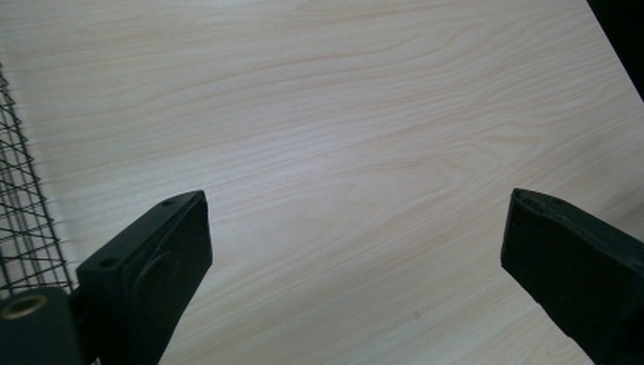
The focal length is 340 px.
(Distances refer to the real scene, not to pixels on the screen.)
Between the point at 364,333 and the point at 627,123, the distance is 40.0 cm.
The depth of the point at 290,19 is 28.5 cm.
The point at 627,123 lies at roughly 38.6 cm from the camera.
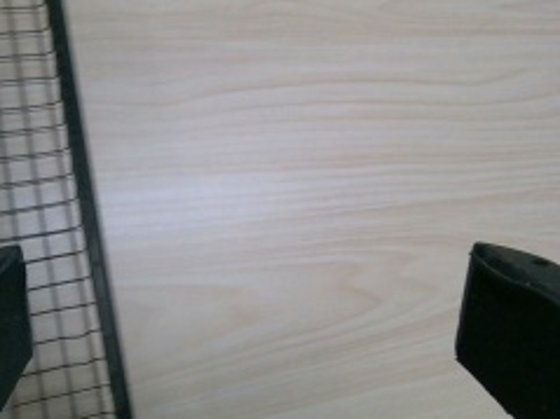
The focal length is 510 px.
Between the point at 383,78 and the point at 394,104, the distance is 1.8 cm.
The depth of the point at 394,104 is 33.7 cm.
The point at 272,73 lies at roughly 30.5 cm from the camera.
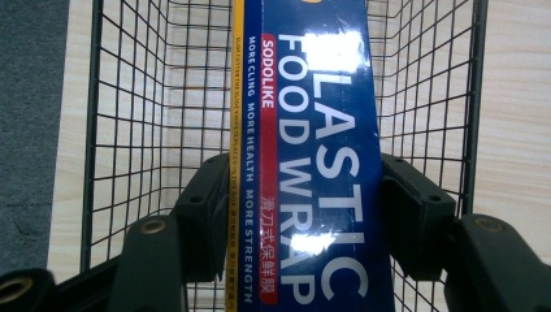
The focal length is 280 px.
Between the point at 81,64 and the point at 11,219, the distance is 88.0 cm.
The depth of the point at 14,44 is 75.7 cm.
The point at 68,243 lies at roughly 18.2 cm from the camera.
